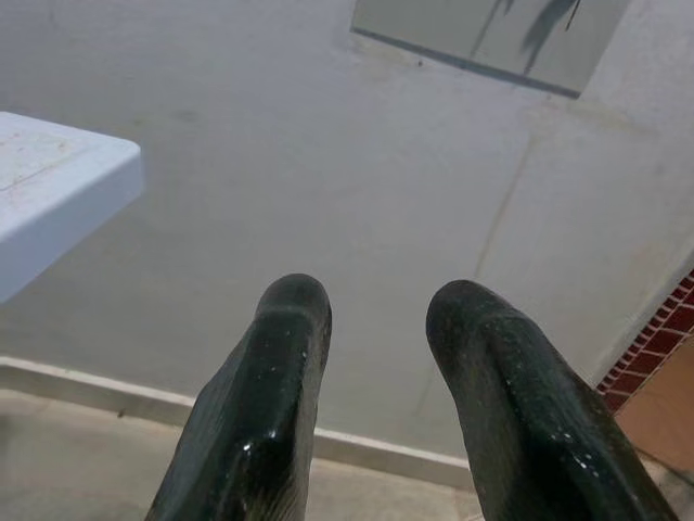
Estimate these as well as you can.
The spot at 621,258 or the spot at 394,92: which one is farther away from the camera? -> spot at 621,258
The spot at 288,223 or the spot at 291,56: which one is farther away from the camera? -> spot at 288,223
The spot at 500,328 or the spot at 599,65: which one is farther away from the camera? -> spot at 599,65
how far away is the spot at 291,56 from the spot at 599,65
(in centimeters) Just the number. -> 37.2
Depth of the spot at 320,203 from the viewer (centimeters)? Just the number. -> 66.6
